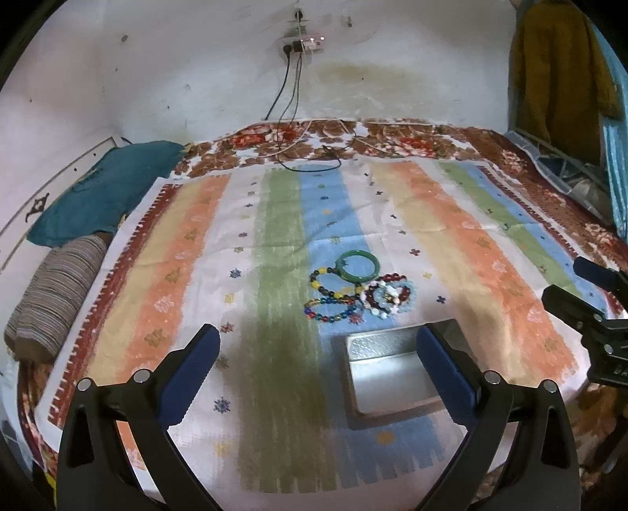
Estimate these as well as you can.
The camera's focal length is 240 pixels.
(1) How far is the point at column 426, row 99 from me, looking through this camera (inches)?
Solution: 34.6 inches
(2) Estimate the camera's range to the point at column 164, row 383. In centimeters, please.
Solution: 6.2 centimeters
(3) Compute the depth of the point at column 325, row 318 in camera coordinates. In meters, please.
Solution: 0.336 meters
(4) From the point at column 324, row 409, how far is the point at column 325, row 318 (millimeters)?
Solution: 131 millimeters
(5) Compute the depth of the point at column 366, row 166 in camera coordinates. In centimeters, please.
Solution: 71.5 centimeters
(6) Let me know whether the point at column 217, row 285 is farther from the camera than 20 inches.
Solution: no
